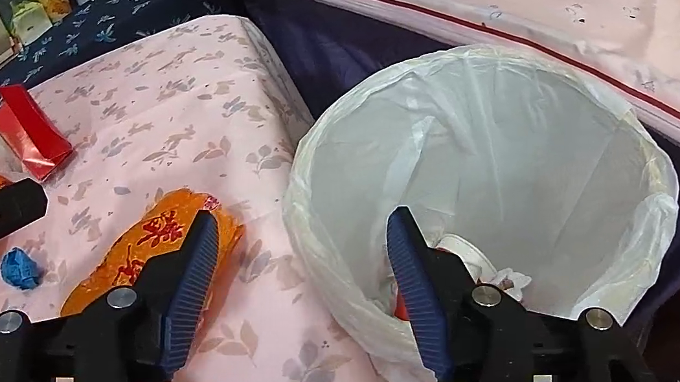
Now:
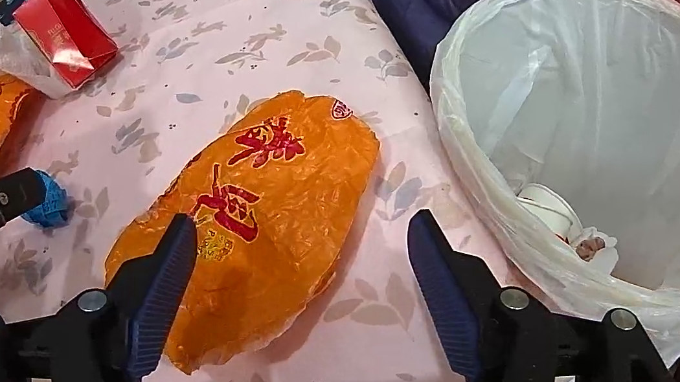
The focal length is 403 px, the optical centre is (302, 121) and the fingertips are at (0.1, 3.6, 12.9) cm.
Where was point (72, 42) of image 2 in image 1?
[35, 146]
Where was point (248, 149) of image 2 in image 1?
[149, 234]
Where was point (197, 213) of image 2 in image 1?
[119, 278]
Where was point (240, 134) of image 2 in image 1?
[146, 223]
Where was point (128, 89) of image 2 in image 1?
[80, 182]
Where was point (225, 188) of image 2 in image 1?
[133, 262]
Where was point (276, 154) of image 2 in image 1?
[165, 238]
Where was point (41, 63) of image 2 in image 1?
[14, 160]
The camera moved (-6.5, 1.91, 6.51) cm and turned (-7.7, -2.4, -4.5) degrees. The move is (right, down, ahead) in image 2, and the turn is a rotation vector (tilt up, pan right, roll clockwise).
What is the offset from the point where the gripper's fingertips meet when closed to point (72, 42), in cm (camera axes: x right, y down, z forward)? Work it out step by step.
Match in image 1: (35, 146)
Lens distortion: too large to triangulate
Depth by eye ≈ 26.8 cm
Right of the camera ≈ -17.7 cm
Down from the camera ≈ -6.0 cm
From the fingertips = (right, down, depth) - fingertips = (-17.7, -6.0, 26.8) - (0.1, 3.6, 12.9) = (-17.8, -9.6, 13.9) cm
Would the fingertips close on that exact spot? no
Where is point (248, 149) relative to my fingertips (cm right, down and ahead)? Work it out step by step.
Match in image 1: (149, 234)
Lens distortion: too large to triangulate
Depth by eye ≈ 17.3 cm
Right of the camera = (x - centre x) × depth / focal length = (248 - 302) × 17.3 / 403 = -2.3 cm
Down from the camera = (y - centre y) × depth / focal length = (149 - 121) × 17.3 / 403 = 1.2 cm
From the fingertips = (right, down, depth) - fingertips = (-2.3, 1.2, 17.3) - (0.1, 3.6, 12.9) = (-2.4, -2.4, 4.4) cm
Would the fingertips close on that exact spot? no
